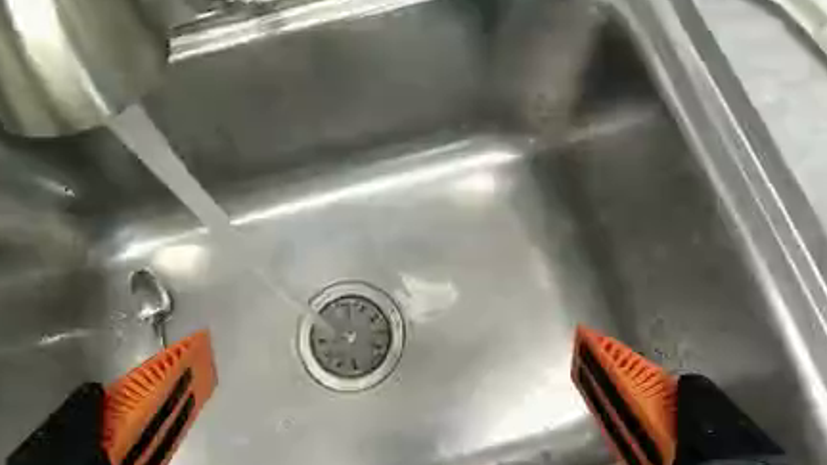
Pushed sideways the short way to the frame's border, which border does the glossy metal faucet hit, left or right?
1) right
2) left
2) left
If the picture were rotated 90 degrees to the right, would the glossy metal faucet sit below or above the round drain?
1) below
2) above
2) above
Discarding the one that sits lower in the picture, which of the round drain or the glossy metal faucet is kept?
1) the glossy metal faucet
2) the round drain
1) the glossy metal faucet
